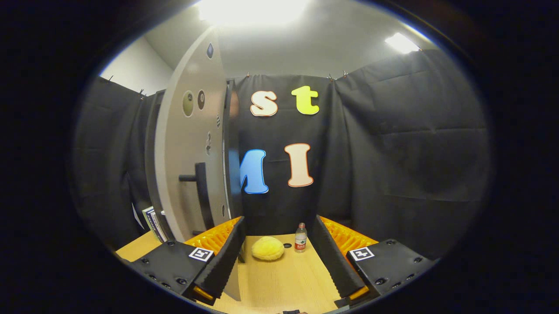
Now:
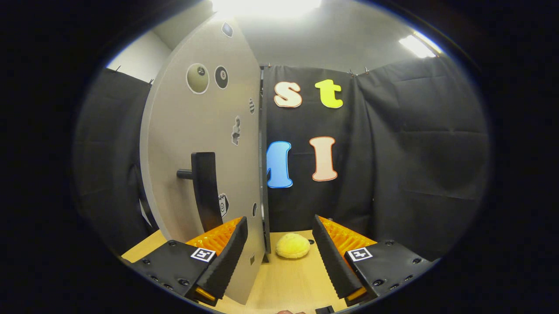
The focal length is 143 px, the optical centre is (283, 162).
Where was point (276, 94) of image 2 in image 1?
[252, 104]
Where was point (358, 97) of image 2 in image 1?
[336, 102]
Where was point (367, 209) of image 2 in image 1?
[346, 213]
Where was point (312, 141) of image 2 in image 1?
[286, 148]
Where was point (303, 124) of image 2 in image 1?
[278, 132]
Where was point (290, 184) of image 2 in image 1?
[266, 190]
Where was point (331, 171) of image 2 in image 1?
[306, 177]
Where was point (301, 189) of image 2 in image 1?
[277, 194]
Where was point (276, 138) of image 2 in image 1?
[251, 147]
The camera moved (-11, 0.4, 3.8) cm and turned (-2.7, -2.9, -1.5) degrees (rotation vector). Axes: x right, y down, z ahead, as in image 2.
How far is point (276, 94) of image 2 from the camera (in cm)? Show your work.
Same point in image 1: (252, 104)
Lens distortion: too large to triangulate
Depth by eye ~ 87.6 cm
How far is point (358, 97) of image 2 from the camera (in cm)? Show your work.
Same point in image 1: (336, 102)
Lens distortion: too large to triangulate
Depth by eye ~ 89.0 cm
